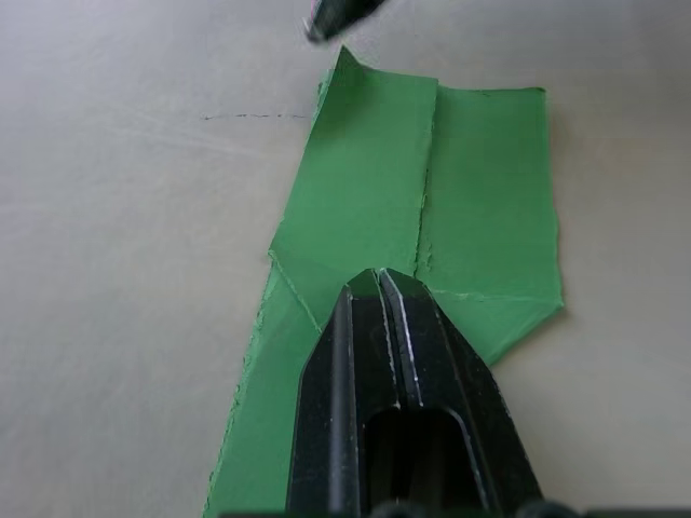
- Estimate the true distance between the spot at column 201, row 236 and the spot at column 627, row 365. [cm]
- about 11.1 cm
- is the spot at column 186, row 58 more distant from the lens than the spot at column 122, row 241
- yes
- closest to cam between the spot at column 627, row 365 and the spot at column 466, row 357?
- the spot at column 466, row 357
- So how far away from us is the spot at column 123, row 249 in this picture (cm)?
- about 11.2 cm
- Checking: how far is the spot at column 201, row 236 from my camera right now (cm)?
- about 11.5 cm
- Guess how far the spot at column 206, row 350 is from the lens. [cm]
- about 9.9 cm
